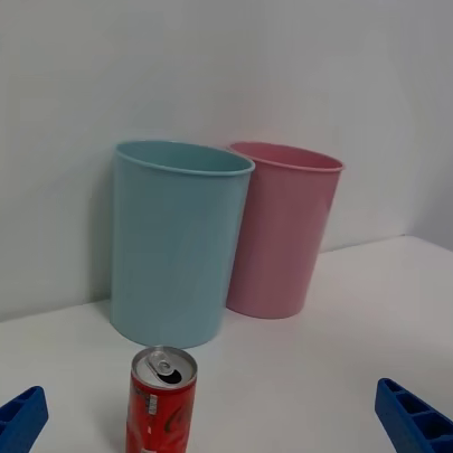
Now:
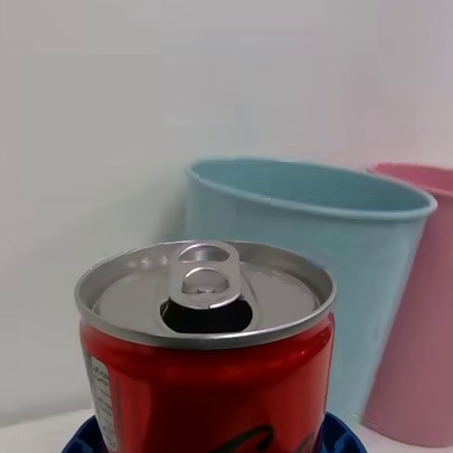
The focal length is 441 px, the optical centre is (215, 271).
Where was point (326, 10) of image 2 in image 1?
[195, 44]
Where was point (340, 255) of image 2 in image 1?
[202, 196]
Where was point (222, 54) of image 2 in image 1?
[130, 74]
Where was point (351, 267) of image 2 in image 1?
[208, 202]
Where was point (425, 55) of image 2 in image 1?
[262, 70]
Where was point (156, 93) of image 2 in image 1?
[89, 99]
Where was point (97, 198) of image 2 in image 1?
[53, 168]
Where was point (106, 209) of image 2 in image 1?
[59, 175]
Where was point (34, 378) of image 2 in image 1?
[13, 292]
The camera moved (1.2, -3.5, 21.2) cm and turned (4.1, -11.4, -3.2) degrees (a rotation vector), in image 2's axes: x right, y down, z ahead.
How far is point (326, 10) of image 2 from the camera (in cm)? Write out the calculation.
Same point in image 1: (195, 44)
Lens distortion: small
With the camera's turn undone = (195, 44) rotated by (-4.1, 11.4, 3.2) degrees = (294, 82)
Parallax in y = 82 - 10 = 72 px
Pixels from centre = 82 - 271 = -189 px
Depth = (focal length * move down - pixels from centre * move ahead) / parallax = (441 * (-3.5) - (-189) * 21.2) / 72 = (-1543.5 - (-4006.8)) / 72 = 2463.3 / 72 = 34.2 cm
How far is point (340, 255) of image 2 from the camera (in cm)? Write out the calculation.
Same point in image 1: (202, 196)
Lens distortion: small
With the camera's turn undone = (202, 196) rotated by (-4.1, 11.4, 3.2) degrees = (294, 229)
Parallax in x = 294 - 340 = -46 px
Pixels from centre = 294 - 215 = 79 px
Depth = (focal length * move right - pixels from centre * move ahead) / parallax = (441 * 1.2 - 79 * 21.2) / (-46) = (529.2 - 1674.8) / (-46) = -1145.6 / (-46) = 24.9 cm
